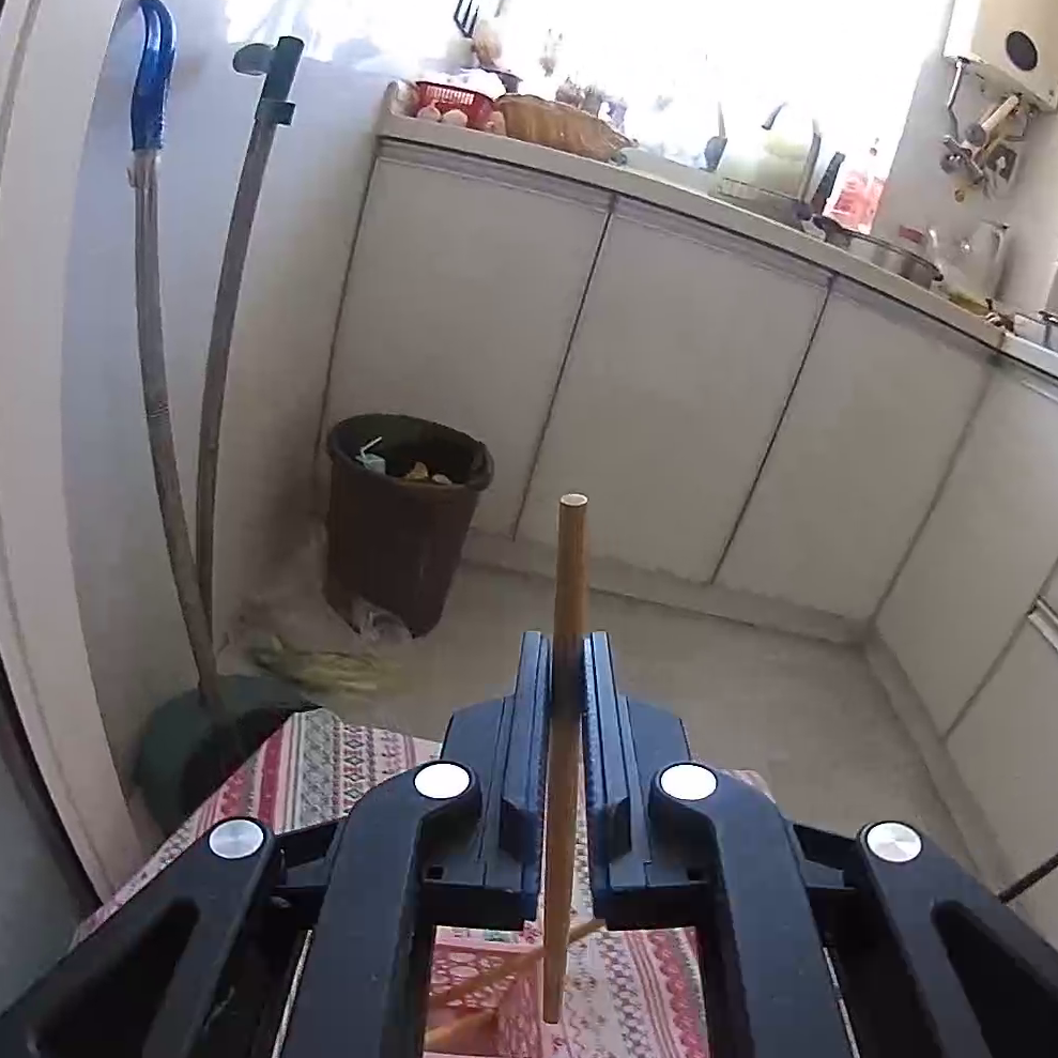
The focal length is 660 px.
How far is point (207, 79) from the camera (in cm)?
43.0
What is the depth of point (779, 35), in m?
1.386
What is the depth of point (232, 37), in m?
0.436
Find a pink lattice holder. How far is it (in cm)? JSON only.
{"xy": [495, 1051], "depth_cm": 28.1}
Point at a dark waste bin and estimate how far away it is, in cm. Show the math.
Pixel: (395, 534)
Edge pixels: (329, 506), (464, 537)
Size in pixels = sqrt((464 - 329)**2 + (537 - 506)**2) = 139 px
True size ~ 21.2 cm
Distance = focal length * true size / size in pixels = 660 * 21.2 / 139 = 100.7 cm
